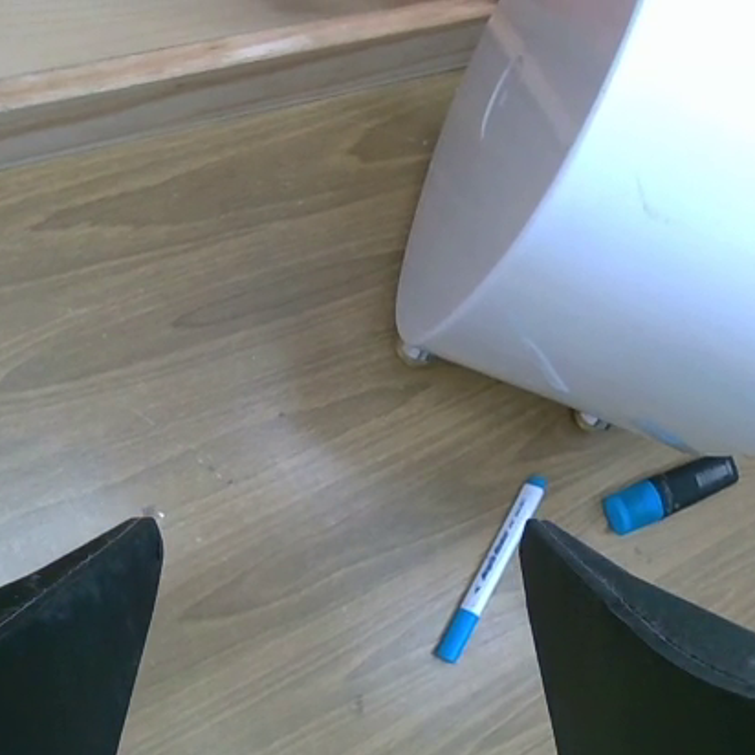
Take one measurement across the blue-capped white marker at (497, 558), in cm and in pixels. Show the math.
Actual span ~ 12.3 cm
Opposite edges: (444, 660), (540, 477)
Span in pixels = sqrt((540 - 444)**2 + (660 - 477)**2) = 207 px
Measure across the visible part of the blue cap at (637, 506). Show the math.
Actual span ~ 3.8 cm
Opposite edges: (607, 520), (661, 496)
Span in pixels = sqrt((661 - 607)**2 + (520 - 496)**2) = 59 px
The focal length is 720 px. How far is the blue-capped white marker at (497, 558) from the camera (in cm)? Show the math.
Depth = focal length * actual span / span in pixels = 720 * 12.3 / 207 = 42.8 cm
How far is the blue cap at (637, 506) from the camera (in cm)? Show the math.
Depth = focal length * actual span / span in pixels = 720 * 3.8 / 59 = 46.4 cm
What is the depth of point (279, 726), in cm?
37.7
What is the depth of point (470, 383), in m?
0.443
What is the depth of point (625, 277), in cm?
24.9
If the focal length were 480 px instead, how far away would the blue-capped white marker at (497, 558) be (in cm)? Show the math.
Depth = focal length * actual span / span in pixels = 480 * 12.3 / 207 = 28.5 cm
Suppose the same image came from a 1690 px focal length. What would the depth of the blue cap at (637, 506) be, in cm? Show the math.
Depth = focal length * actual span / span in pixels = 1690 * 3.8 / 59 = 108.8 cm
